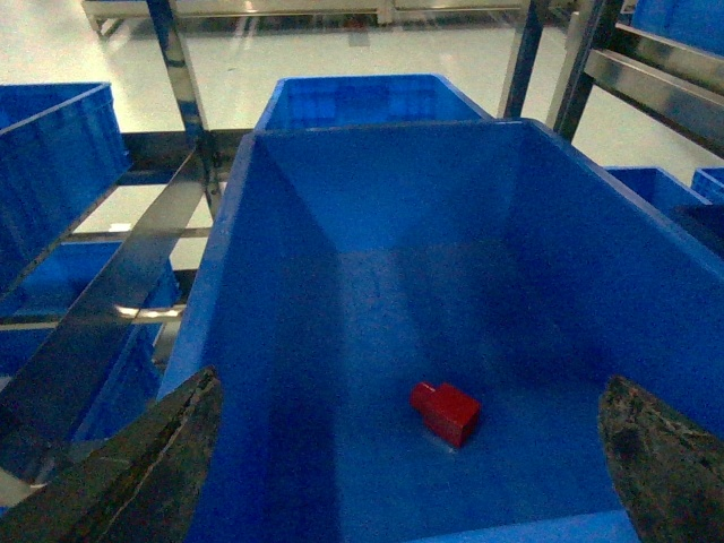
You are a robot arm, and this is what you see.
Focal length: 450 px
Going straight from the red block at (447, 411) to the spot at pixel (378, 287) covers 21.8cm.
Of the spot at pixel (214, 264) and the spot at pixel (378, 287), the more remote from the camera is the spot at pixel (378, 287).
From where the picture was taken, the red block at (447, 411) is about 37.5cm away.
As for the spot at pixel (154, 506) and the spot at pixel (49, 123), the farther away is the spot at pixel (49, 123).
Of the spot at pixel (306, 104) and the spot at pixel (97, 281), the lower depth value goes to the spot at pixel (97, 281).
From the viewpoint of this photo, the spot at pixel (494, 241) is 63.1cm away.
